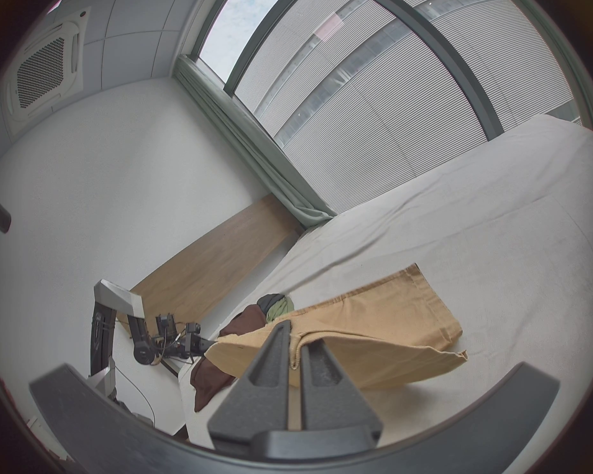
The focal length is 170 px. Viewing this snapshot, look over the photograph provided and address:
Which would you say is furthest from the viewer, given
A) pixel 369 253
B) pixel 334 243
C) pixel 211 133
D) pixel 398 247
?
pixel 211 133

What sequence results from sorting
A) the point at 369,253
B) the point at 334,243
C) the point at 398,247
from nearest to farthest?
the point at 398,247 < the point at 369,253 < the point at 334,243

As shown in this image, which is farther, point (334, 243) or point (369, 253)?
point (334, 243)

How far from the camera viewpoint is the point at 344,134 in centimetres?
98.6

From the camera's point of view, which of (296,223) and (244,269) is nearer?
(244,269)

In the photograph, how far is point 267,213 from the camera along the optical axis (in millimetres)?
1356

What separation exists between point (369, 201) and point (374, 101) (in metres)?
0.645

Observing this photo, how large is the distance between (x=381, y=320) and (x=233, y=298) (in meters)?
0.937

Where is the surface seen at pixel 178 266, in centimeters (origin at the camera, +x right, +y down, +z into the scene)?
(-70.6, 17.9, 85.2)

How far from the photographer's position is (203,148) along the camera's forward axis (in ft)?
3.904

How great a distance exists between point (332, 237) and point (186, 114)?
5.672ft

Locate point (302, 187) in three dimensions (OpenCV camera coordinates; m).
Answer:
(0.045, -0.393, 1.279)

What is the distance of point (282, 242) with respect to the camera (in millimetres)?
1364

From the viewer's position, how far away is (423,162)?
0.824m

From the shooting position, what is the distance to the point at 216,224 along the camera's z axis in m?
1.105

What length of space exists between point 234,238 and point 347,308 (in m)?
0.945

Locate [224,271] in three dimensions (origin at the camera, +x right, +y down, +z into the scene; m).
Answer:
(-0.464, 0.223, 1.004)

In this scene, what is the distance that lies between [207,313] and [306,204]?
1.050 metres

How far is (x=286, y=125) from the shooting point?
1.168 meters

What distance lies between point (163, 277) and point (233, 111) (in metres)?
1.346

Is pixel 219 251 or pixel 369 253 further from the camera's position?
pixel 219 251

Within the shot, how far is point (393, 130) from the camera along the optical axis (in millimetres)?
816

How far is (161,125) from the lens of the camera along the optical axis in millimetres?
995
